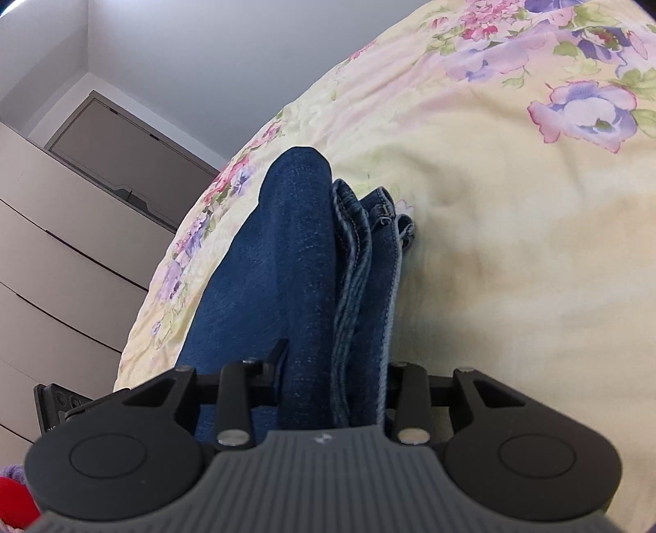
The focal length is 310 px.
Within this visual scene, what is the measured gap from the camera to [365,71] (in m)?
0.394

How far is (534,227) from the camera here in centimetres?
12.4

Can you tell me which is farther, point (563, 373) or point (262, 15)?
point (262, 15)

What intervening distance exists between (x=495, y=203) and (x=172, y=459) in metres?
0.177

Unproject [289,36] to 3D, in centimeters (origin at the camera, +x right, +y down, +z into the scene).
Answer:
(-22.2, -141.9, 140.3)

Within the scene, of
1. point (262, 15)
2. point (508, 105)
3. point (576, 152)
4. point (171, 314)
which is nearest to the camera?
point (576, 152)

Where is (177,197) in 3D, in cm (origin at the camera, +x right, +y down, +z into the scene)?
(-130.2, -67.8, 238.9)

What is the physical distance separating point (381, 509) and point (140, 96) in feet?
10.517

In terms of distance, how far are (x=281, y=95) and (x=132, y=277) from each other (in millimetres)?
1567

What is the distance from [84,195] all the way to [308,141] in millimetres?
1825

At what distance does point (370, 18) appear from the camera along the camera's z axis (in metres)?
1.174

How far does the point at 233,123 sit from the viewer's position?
225.0cm

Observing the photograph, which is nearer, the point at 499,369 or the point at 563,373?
the point at 563,373

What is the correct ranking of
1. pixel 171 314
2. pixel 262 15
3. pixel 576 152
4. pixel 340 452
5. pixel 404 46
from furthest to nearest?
1. pixel 262 15
2. pixel 171 314
3. pixel 404 46
4. pixel 576 152
5. pixel 340 452

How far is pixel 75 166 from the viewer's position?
1.772 metres

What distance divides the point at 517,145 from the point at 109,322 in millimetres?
2044

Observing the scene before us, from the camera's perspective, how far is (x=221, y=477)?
0.144 ft

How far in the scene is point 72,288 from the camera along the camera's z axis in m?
1.390

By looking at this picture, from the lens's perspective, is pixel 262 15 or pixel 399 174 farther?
pixel 262 15

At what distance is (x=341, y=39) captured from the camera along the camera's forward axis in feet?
4.434

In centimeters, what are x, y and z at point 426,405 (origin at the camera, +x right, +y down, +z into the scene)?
(2.5, 3.2, 7.0)

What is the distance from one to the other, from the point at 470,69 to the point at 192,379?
0.301 meters

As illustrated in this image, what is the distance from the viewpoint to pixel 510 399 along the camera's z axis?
0.069 meters
